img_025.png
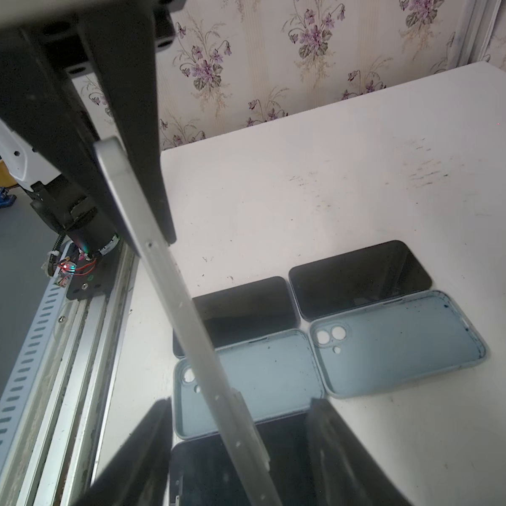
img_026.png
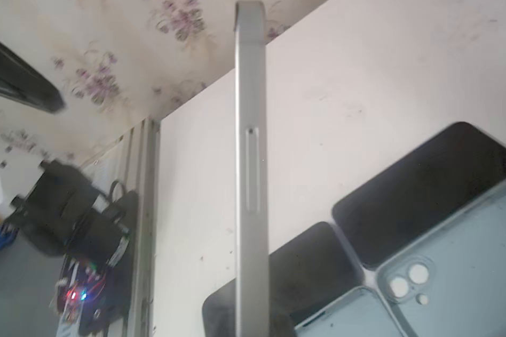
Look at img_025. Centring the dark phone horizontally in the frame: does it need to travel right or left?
Left.
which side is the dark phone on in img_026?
Right.
